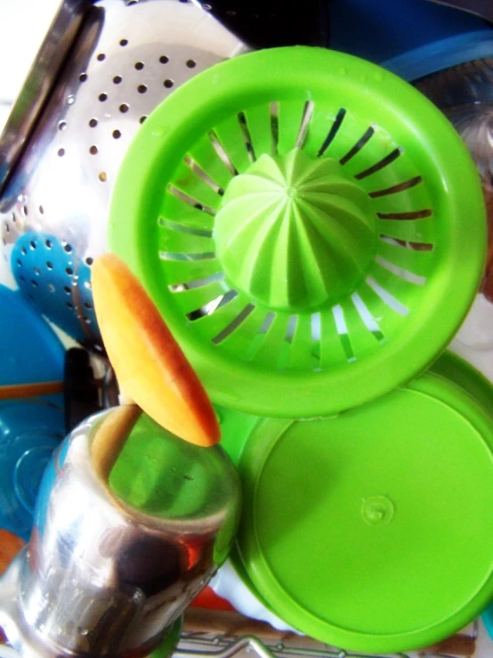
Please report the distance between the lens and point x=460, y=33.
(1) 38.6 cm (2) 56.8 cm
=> 1
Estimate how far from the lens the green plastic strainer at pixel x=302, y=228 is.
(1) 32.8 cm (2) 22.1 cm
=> 1
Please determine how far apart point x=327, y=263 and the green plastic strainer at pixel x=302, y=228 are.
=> 1.7 cm
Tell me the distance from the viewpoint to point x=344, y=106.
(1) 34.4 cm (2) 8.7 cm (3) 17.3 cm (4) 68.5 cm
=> 1
